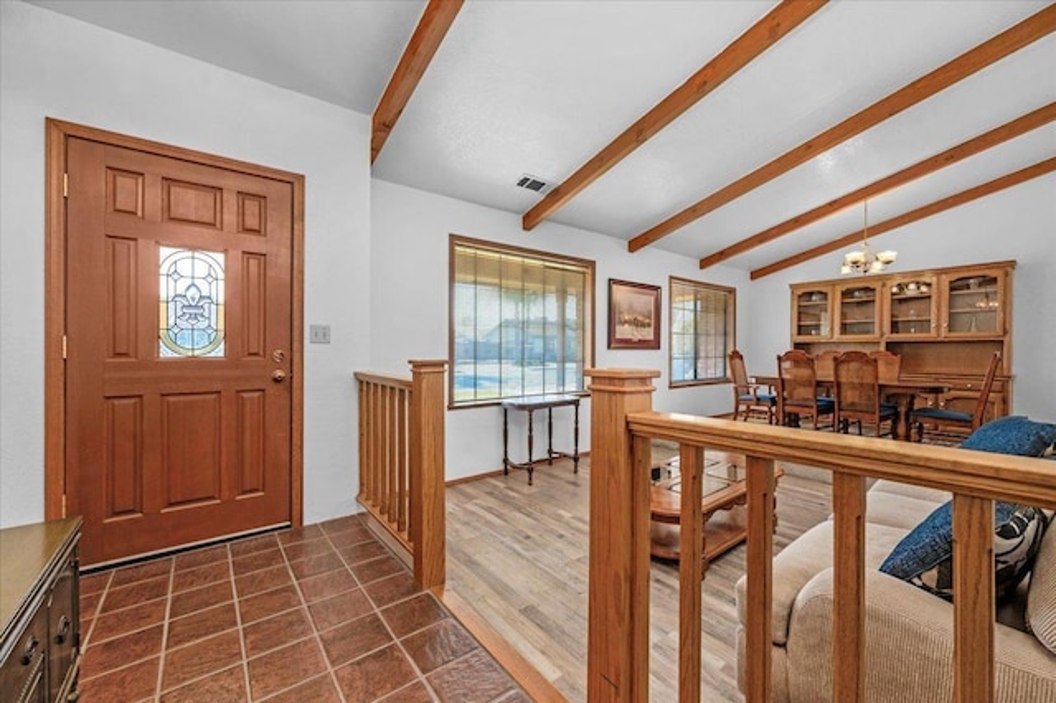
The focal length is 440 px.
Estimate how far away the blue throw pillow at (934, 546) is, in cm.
102.1
